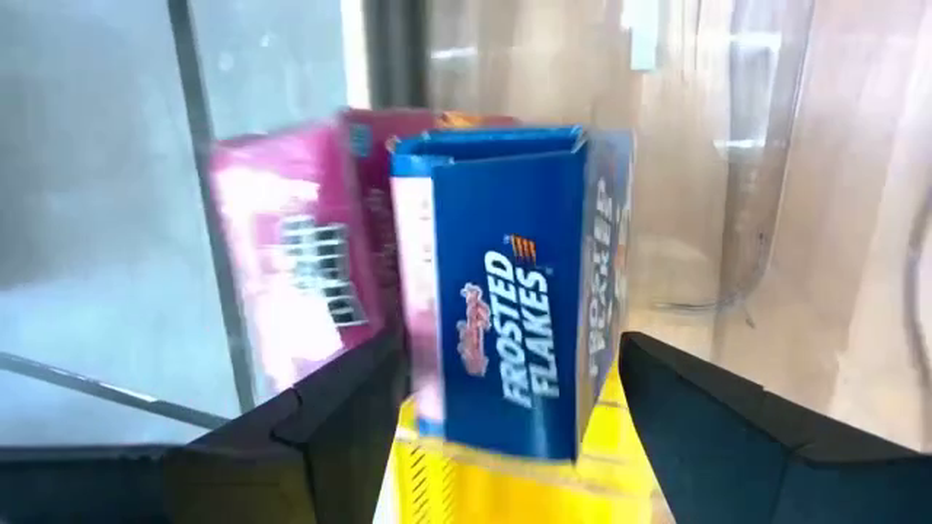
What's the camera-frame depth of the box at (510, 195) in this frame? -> 8.8 cm
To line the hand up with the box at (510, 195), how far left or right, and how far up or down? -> 0.3 cm left / 3.8 cm up
